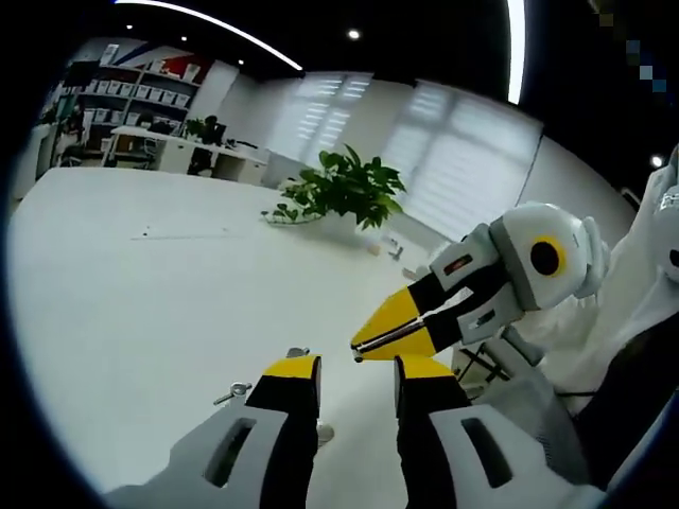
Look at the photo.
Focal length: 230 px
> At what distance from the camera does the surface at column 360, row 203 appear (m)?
0.773 m
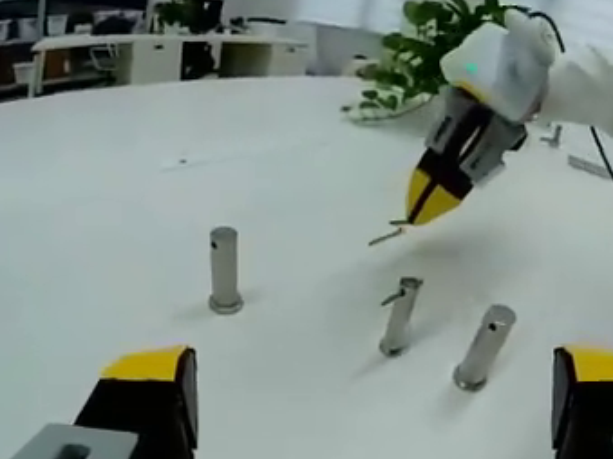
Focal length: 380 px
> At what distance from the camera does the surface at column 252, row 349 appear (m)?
0.256 m
